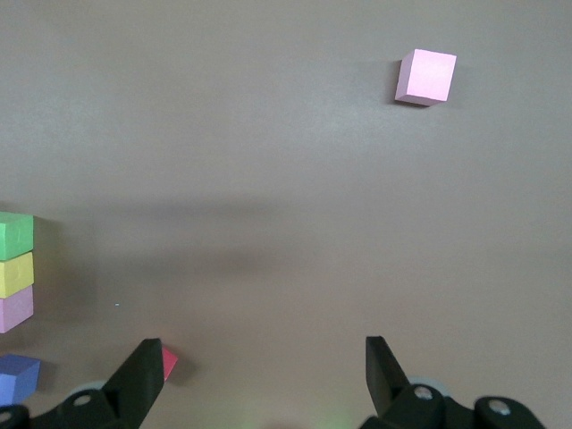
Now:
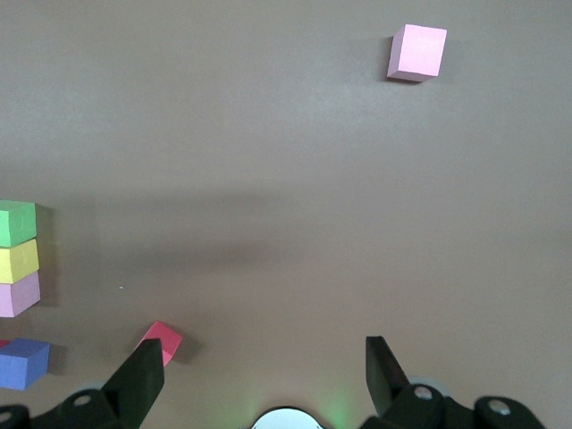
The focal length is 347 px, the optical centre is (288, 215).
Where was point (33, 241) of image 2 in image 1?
[29, 255]
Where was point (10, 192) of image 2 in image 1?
[8, 204]
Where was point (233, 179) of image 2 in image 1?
[236, 197]
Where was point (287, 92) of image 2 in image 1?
[293, 112]
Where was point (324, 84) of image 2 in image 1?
[331, 105]
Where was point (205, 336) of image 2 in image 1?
[201, 357]
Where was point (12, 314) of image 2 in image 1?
[3, 329]
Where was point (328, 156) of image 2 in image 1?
[333, 178]
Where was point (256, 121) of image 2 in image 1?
[262, 140]
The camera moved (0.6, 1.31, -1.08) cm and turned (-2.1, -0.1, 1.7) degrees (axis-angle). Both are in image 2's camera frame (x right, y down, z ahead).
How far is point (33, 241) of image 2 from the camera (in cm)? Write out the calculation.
In image 1: (29, 255)
Lens distortion: small
Without the rotation = (29, 255) rotated by (2.1, 0.1, -1.7) degrees = (32, 250)
Disparity in y = 250 - 241 = 9 px, too small to triangulate
Estimated depth ~ 60.4 cm
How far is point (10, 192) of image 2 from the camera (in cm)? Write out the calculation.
In image 1: (8, 204)
Lens distortion: small
Without the rotation = (8, 204) rotated by (2.1, 0.1, -1.7) degrees = (8, 200)
Disparity in y = 200 - 192 = 8 px, too small to triangulate
Estimated depth ~ 59.4 cm
